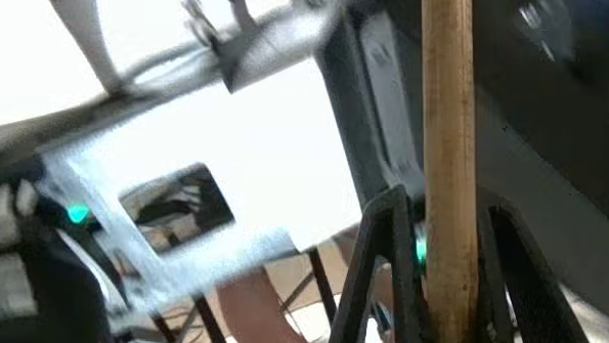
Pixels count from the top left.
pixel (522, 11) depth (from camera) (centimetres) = 34.2
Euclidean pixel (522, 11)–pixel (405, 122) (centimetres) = 9.6
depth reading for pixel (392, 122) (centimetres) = 41.3
